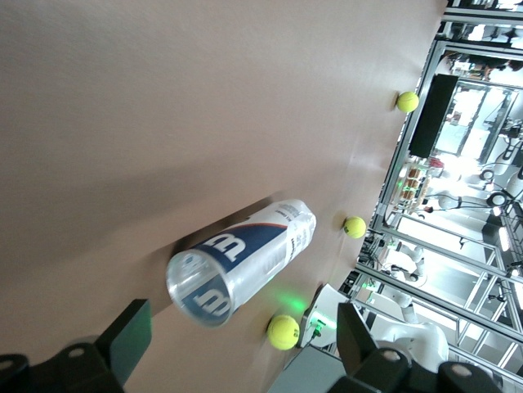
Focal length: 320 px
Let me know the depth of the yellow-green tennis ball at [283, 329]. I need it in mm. 631
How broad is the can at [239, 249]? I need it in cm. 7.2
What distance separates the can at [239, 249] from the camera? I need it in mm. 301
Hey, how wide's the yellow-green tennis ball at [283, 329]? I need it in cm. 6.5
